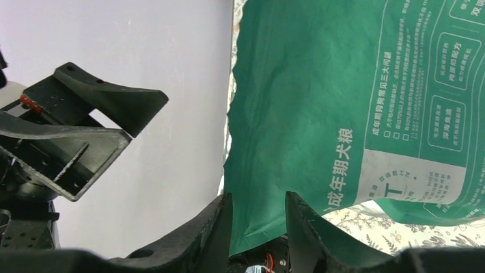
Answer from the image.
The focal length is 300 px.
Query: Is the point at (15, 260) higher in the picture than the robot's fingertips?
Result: No.
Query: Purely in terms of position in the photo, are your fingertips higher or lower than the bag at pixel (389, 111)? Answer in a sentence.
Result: The fingertips are lower in the photo.
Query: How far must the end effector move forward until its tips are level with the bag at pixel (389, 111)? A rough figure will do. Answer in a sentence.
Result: Along where the gripper points, the separation between its tips and the bag at pixel (389, 111) is 3 cm.
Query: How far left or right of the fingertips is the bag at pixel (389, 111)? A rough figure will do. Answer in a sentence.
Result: The TCP must translate sideways to align with the bag at pixel (389, 111), by 6 cm to the right.
